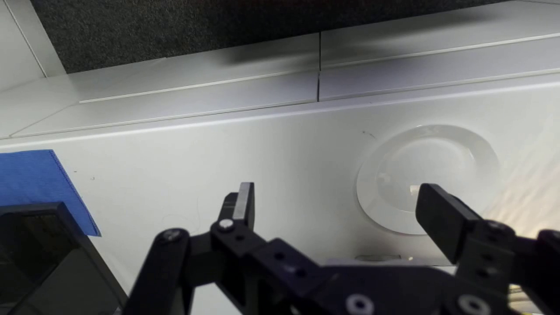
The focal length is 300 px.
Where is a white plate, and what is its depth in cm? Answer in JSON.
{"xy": [440, 154], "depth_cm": 41.4}
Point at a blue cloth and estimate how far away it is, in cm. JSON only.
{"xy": [36, 183], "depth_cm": 55.9}
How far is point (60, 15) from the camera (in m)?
1.240
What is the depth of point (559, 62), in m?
0.407
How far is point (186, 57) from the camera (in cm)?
115.0
